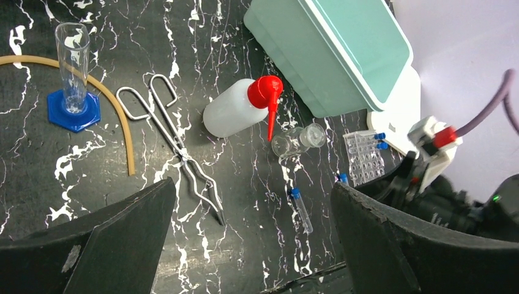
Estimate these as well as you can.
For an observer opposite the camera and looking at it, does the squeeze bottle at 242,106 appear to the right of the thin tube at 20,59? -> no
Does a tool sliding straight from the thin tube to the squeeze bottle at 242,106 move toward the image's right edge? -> yes
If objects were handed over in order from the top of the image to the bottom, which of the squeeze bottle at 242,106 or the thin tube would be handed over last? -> the squeeze bottle
